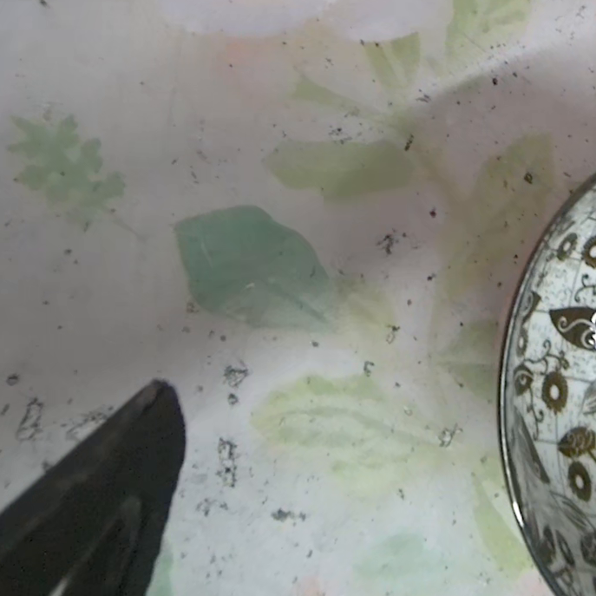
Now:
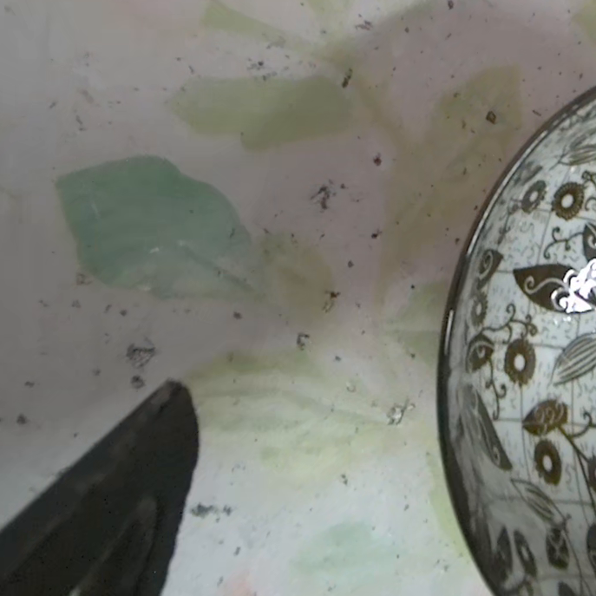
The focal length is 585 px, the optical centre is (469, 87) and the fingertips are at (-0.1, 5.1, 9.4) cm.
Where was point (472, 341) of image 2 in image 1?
[516, 370]
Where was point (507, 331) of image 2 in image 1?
[543, 364]
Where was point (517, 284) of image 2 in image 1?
[552, 323]
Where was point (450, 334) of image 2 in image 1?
[503, 360]
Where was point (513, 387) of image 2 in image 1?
[549, 413]
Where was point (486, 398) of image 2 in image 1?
[527, 420]
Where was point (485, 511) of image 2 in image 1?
[534, 506]
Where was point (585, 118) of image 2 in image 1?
out of view
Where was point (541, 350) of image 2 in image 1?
[573, 383]
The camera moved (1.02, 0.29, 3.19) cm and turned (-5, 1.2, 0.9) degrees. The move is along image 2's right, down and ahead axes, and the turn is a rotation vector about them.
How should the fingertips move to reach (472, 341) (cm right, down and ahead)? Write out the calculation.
Match in image 1: (516, 370)
Lens distortion: small
With the camera's turn undone = (516, 370) rotated by (5, -1.2, -0.9) degrees = (506, 308)
Parallax in x = 506 - 472 = 34 px
Pixels from centre = 506 - 469 = 37 px
Depth = (focal length · move right - pixels from centre · move ahead) / parallax = (585 · 1.02 - 37 · 3.19) / 34 = (596.7 - 118.03) / 34 = 478.67 / 34 = 14.1 cm
Right of the camera ≈ 0.1 cm
Down from the camera ≈ 5.7 cm
Offset = (right, down, depth) - fingertips = (0.1, 5.7, 14.1) - (-0.1, 5.1, 9.4) = (0.2, 0.6, 4.7) cm
Between the fingers? no
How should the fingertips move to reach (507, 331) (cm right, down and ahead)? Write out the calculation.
Match in image 1: (543, 364)
Lens distortion: small, but non-square pixels can throw off triangulation
Depth ≈ 15.4 cm
Right of the camera ≈ 1.0 cm
Down from the camera ≈ 6.0 cm
Offset = (right, down, depth) - fingertips = (1.0, 6.0, 15.4) - (-0.1, 5.1, 9.4) = (1.1, 0.9, 6.0) cm
Between the fingers? no
